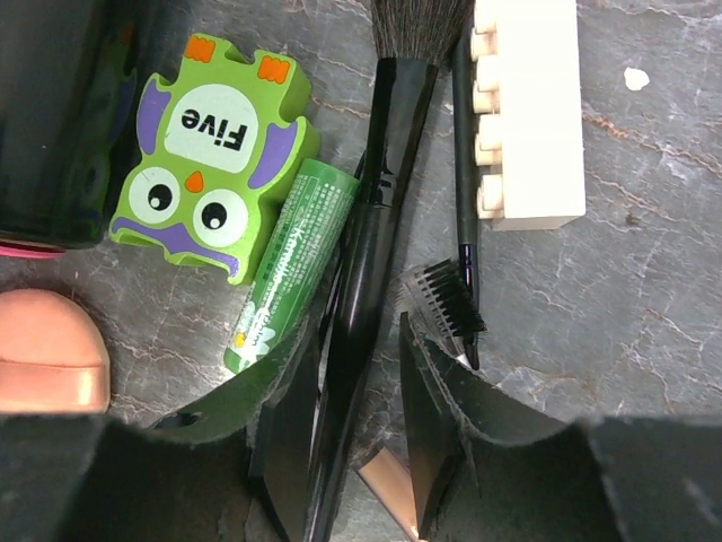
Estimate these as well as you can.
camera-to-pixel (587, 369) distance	0.14 m
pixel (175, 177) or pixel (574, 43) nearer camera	pixel (574, 43)
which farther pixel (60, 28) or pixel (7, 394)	pixel (7, 394)
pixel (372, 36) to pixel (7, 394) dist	0.17 m
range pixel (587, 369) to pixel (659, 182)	0.06 m
